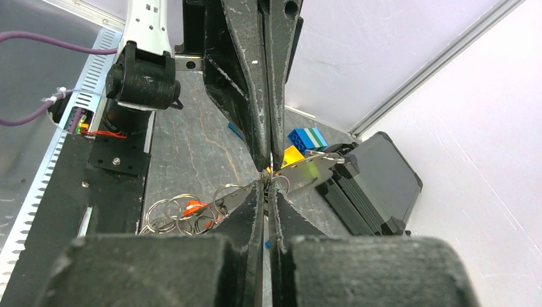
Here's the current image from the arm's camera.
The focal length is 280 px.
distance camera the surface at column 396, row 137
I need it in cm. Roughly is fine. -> 91 cm or so.
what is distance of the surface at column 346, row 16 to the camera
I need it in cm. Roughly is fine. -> Estimated at 70 cm.
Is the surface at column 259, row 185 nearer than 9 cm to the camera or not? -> no
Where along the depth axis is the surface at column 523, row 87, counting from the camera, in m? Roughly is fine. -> I'd estimate 0.67 m.
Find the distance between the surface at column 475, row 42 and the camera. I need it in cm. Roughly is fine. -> I'd say 78 cm.
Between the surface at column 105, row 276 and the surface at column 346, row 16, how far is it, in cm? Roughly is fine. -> About 79 cm.
